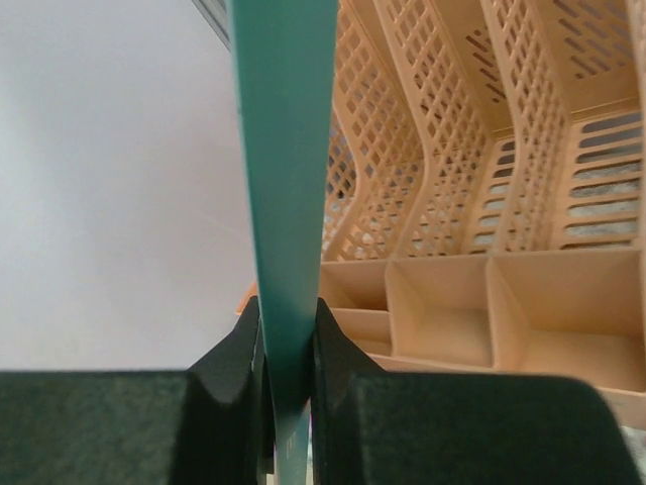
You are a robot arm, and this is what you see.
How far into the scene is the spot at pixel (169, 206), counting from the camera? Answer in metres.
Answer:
0.521 metres
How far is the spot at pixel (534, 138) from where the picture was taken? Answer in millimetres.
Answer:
380 millimetres
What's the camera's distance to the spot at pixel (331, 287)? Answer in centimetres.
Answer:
40.6 centimetres
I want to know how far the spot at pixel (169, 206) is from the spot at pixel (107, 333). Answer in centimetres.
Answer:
16.3 centimetres
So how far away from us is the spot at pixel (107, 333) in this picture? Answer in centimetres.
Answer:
46.4 centimetres
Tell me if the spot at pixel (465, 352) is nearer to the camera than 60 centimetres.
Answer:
yep
